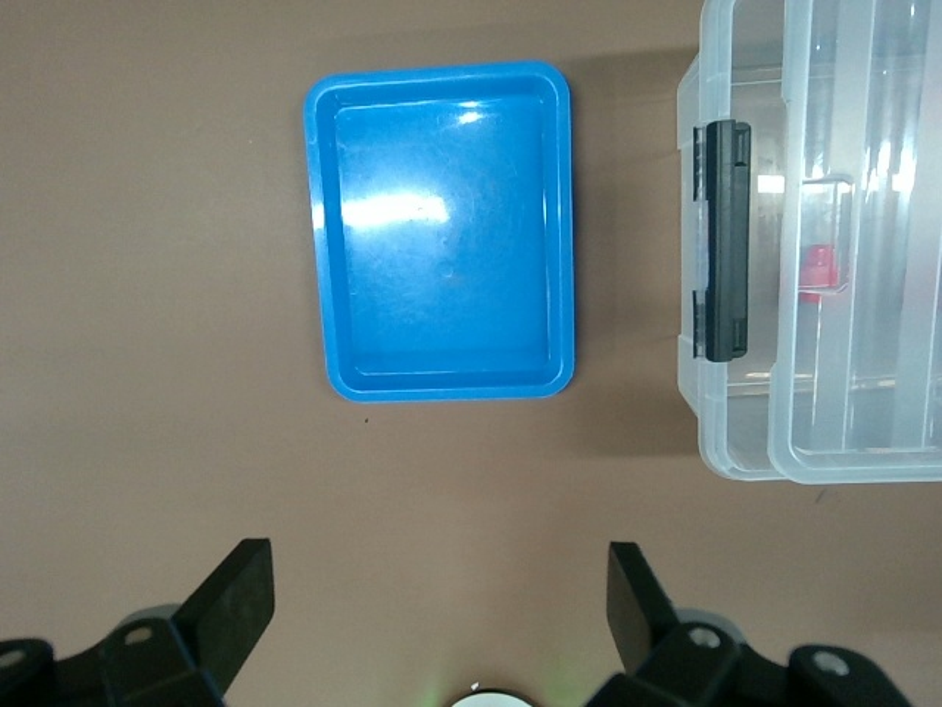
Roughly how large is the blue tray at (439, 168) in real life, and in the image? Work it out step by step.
Actual size ≈ 32.7 cm
Edges: (433, 70), (456, 397)
Size in pixels = √((456 − 433)² + (397 − 70)²) = 328 px
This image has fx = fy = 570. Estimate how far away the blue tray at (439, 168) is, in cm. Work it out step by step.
Depth = focal length × actual size ÷ size in pixels = 570 × 32.7 ÷ 328 = 56.8 cm
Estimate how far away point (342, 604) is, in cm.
69.7
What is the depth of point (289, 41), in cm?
57.7
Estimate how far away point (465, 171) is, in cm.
59.0
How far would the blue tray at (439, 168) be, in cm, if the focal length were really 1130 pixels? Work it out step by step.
Depth = focal length × actual size ÷ size in pixels = 1130 × 32.7 ÷ 328 = 112.7 cm
